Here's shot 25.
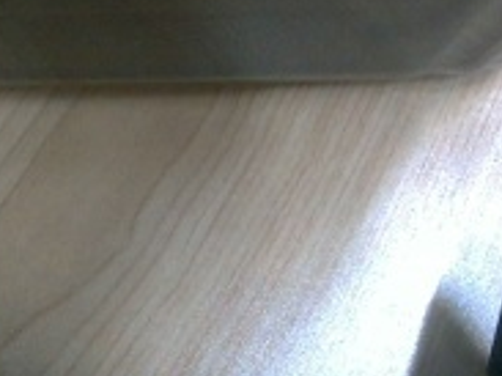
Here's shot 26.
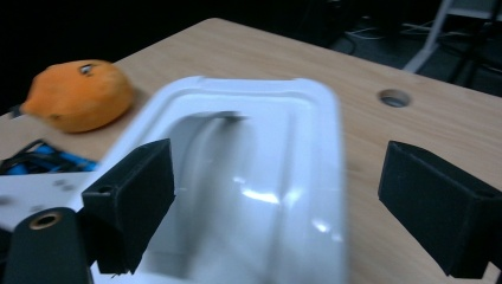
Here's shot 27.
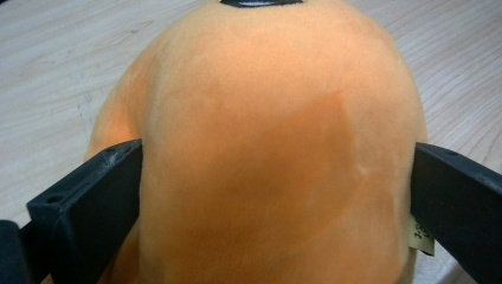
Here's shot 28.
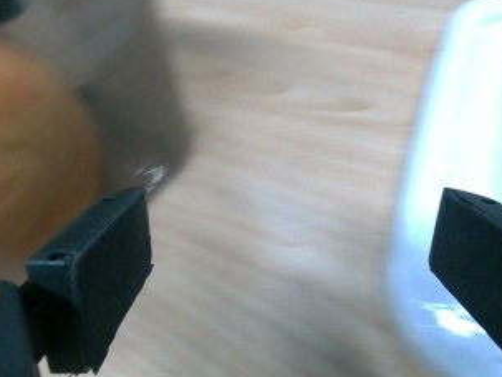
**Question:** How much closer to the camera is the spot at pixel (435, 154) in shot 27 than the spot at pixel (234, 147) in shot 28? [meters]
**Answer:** 0.120 metres

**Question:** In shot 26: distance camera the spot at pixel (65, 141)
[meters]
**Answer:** approx. 0.420 metres

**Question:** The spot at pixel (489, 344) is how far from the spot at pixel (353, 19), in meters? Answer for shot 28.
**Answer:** approx. 0.216 metres

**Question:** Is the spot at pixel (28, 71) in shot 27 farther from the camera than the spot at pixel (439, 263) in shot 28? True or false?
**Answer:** true

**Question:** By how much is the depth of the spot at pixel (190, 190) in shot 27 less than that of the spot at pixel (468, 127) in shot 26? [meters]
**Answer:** 0.274 metres

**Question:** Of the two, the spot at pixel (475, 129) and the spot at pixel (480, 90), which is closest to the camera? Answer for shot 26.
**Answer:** the spot at pixel (475, 129)

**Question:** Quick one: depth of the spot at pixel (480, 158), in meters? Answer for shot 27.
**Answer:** approx. 0.136 metres

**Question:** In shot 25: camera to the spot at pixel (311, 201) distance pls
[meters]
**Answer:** approx. 0.110 metres

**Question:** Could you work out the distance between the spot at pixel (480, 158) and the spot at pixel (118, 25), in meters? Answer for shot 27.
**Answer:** approx. 0.321 metres

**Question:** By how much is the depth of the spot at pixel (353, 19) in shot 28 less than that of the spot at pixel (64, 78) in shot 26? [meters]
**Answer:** 0.150 metres

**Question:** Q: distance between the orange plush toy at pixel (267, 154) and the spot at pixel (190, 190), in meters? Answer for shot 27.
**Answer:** approx. 0.026 metres

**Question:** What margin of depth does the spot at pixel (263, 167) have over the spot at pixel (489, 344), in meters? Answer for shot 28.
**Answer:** approx. 0.064 metres

